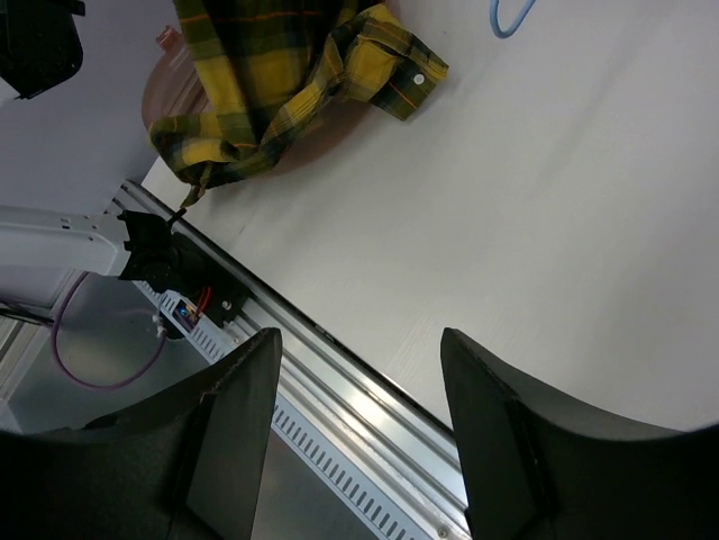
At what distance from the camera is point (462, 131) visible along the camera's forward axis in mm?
550

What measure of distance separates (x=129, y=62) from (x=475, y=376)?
0.828 meters

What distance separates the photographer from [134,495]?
0.058m

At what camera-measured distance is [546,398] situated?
8.5 cm

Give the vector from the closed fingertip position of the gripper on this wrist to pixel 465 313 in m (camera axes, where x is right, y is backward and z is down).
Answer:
(0.114, -0.339, 0.023)

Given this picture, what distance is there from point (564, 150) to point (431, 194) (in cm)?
15.6

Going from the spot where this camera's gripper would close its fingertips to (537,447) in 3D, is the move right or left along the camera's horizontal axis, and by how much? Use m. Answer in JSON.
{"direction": "right", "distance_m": 0.028}

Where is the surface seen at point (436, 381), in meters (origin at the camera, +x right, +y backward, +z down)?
(0.079, -0.482, 0.117)

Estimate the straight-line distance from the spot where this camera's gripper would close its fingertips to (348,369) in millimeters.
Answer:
393

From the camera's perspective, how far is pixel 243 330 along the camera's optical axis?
61.4 centimetres

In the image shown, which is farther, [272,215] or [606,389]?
[272,215]

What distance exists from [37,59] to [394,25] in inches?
13.89

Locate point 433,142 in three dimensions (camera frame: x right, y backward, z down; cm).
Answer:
(8.8, -56.3, -17.0)

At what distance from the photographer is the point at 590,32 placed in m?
0.511

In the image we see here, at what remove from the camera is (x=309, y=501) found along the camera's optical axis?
1.667 ft

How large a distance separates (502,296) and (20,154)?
0.744 meters

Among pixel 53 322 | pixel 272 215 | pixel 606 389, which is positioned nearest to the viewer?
pixel 606 389

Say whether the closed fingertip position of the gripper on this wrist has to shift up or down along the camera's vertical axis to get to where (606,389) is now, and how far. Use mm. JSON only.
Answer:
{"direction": "down", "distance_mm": 89}

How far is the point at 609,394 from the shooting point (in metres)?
0.410

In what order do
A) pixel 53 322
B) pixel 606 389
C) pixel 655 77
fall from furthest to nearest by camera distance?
pixel 53 322, pixel 655 77, pixel 606 389

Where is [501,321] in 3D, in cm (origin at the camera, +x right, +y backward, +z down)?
(14.7, -46.9, 4.9)

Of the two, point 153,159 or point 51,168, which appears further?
point 153,159

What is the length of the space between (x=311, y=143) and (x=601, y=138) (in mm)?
382

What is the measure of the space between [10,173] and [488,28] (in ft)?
2.436

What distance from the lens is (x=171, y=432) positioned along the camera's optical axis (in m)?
0.067

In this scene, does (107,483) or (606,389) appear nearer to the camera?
(107,483)

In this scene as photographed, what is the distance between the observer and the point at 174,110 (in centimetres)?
71.4
